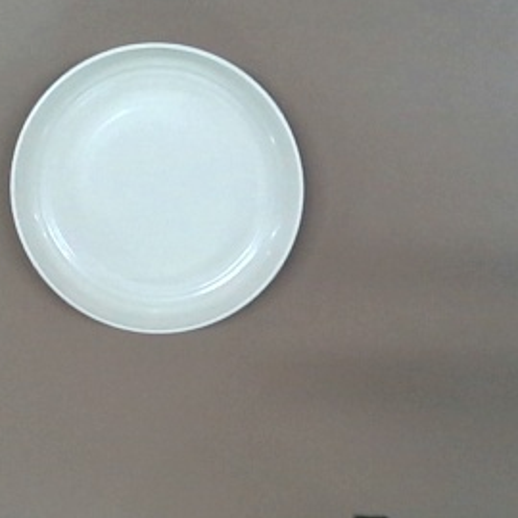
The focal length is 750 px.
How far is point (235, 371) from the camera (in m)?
0.559
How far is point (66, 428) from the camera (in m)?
0.572
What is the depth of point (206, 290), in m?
0.534
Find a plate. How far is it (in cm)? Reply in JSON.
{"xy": [156, 181], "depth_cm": 52.2}
